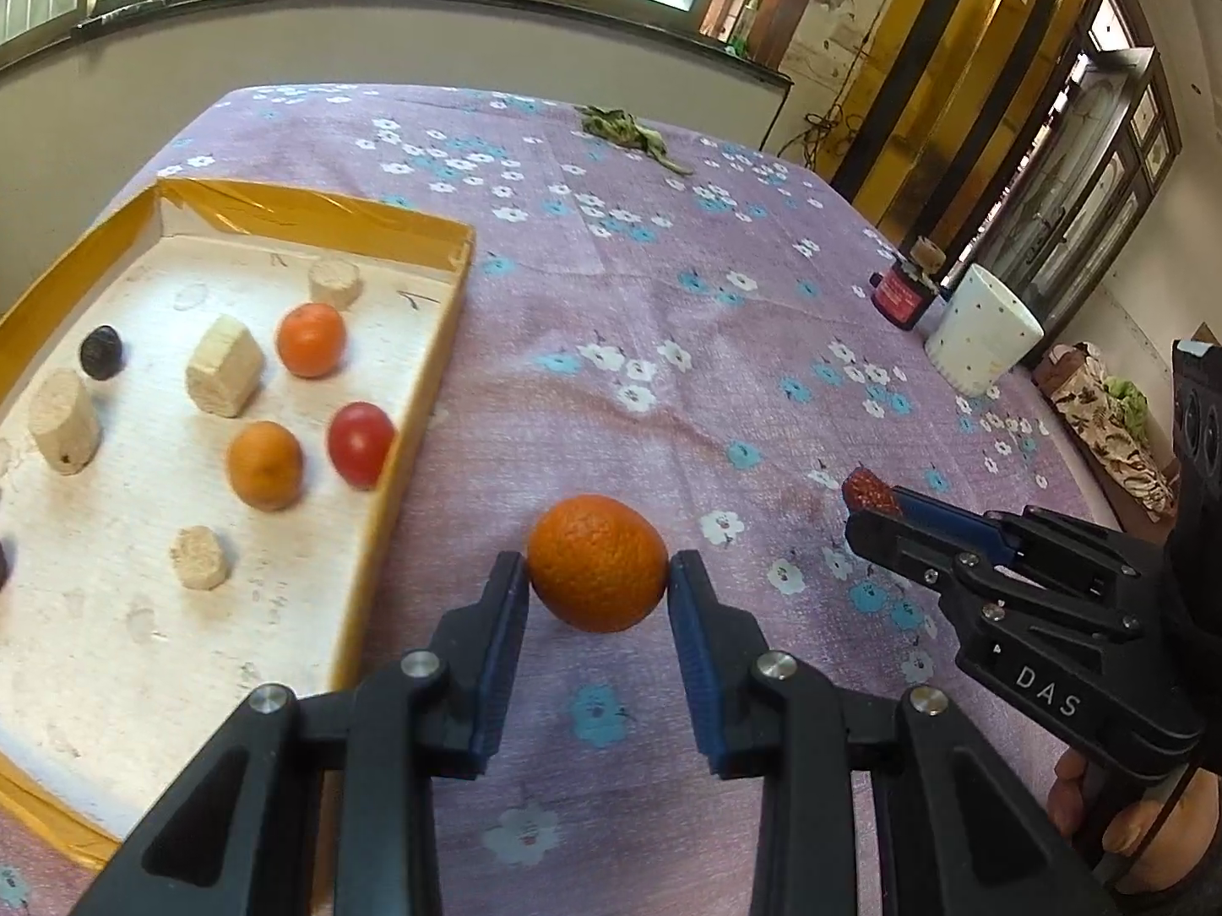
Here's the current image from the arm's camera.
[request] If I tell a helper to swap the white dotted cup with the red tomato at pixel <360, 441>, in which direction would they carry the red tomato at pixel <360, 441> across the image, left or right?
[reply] right
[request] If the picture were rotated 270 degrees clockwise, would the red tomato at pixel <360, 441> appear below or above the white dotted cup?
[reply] below
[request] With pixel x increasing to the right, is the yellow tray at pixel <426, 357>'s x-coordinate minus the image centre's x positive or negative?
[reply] negative
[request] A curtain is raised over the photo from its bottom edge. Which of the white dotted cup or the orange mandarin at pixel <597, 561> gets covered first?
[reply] the orange mandarin
